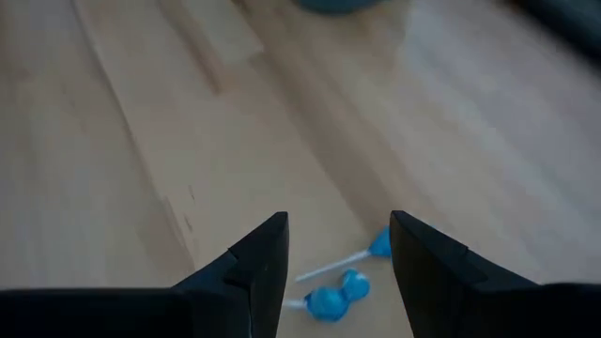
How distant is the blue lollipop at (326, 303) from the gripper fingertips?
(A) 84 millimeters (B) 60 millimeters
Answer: A
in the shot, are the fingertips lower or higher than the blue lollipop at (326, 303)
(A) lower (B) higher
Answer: B
